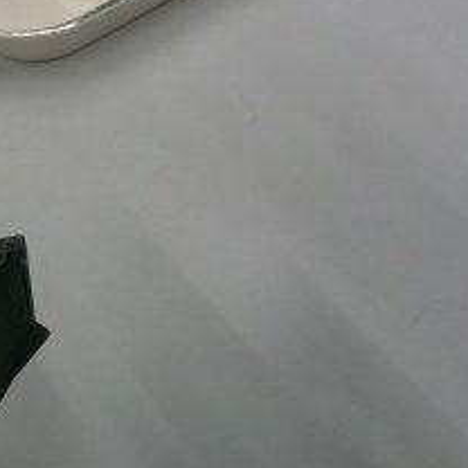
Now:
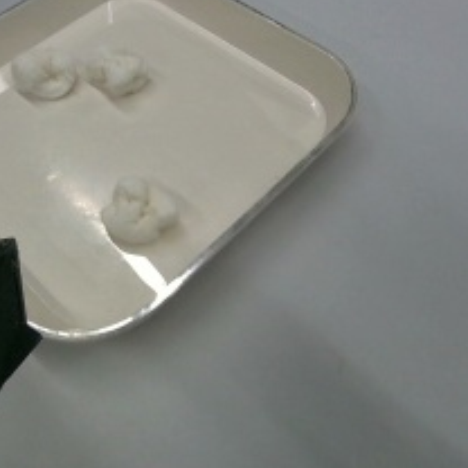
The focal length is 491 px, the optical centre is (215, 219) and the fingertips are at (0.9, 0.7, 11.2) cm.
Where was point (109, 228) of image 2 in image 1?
out of view
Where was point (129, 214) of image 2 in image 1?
out of view
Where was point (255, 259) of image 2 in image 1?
[188, 22]
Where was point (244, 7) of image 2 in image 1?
out of view
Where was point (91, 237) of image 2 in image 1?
out of view
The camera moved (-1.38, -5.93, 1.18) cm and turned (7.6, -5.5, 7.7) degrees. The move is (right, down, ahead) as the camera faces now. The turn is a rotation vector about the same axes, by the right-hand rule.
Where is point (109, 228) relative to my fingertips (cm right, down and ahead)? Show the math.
Same point in image 1: out of view, so can't triangulate
Estimated depth: about 16.8 cm
Right of the camera = (x - centre x) * depth / focal length = (109 - 215) * 16.8 / 491 = -3.6 cm
Down from the camera = (y - centre y) * depth / focal length = (228 - 219) * 16.8 / 491 = 0.3 cm
Offset = (right, down, depth) - fingertips = (-3.6, 0.3, 16.8) - (0.9, 0.7, 11.2) = (-4.5, -0.4, 5.6) cm
Between the fingers? no
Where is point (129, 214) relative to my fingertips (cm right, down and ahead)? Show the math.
Same point in image 1: out of view, so can't triangulate
Estimated depth: about 16.3 cm
Right of the camera = (x - centre x) * depth / focal length = (129 - 215) * 16.3 / 491 = -2.9 cm
Down from the camera = (y - centre y) * depth / focal length = (214 - 219) * 16.3 / 491 = -0.2 cm
Offset = (right, down, depth) - fingertips = (-2.9, -0.2, 16.3) - (0.9, 0.7, 11.2) = (-3.8, -0.9, 5.1) cm
Between the fingers? no
